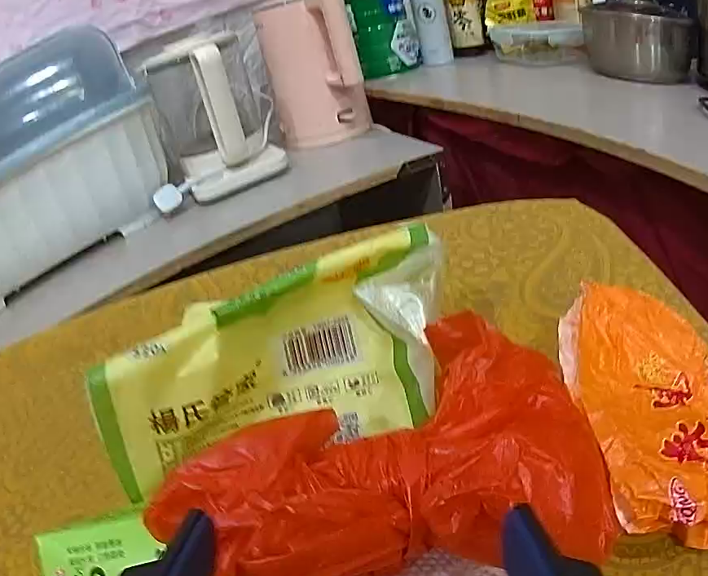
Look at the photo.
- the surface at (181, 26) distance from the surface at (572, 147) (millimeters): 645
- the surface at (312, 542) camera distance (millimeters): 124
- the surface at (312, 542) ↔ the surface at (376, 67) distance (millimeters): 851
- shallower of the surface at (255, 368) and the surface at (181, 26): surface at (255, 368)
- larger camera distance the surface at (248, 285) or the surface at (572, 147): surface at (572, 147)
